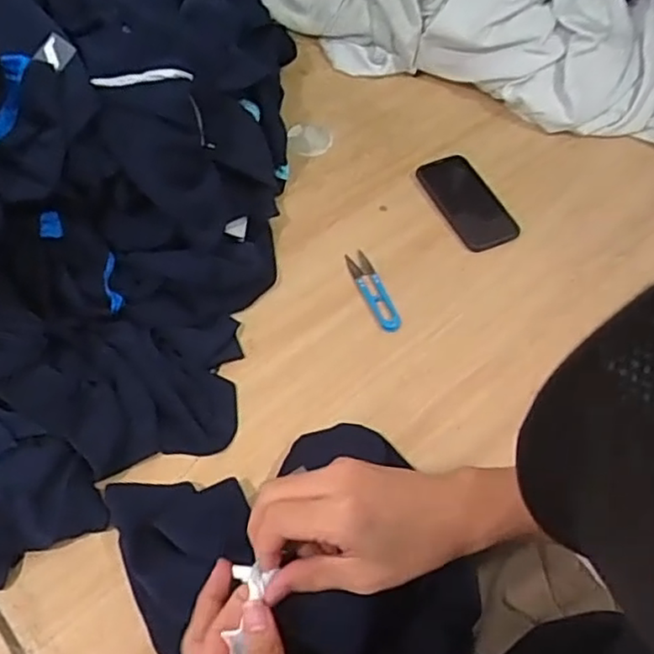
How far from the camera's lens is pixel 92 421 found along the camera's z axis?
2.076ft

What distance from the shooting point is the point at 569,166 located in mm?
907

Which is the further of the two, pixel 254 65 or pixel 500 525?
pixel 254 65

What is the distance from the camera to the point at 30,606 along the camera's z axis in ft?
1.86

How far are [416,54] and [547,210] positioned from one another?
0.31 m

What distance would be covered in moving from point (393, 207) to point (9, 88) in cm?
45.5

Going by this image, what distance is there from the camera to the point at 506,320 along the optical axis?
75.9 centimetres

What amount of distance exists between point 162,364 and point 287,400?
135mm

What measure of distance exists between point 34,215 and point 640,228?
72.6 centimetres

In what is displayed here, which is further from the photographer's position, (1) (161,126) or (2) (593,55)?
(2) (593,55)

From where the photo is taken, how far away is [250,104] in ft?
2.56

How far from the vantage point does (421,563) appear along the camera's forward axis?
420 millimetres

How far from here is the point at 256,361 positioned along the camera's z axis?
0.72 metres

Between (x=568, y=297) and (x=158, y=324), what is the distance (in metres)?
0.48

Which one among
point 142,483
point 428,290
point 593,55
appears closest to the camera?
point 142,483

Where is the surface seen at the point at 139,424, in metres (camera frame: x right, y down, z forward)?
(-0.187, 0.097, 0.648)

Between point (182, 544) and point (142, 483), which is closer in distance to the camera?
point (182, 544)

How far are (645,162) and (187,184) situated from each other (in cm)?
63.4

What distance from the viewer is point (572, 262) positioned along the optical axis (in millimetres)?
815

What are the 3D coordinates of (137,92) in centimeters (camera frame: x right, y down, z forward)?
(-18.3, -22.7, 62.8)

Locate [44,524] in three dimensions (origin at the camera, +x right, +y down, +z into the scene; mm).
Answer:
(-254, 177, 586)

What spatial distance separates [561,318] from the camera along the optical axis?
76.1cm

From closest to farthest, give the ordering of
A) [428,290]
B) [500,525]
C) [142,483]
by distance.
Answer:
[500,525], [142,483], [428,290]
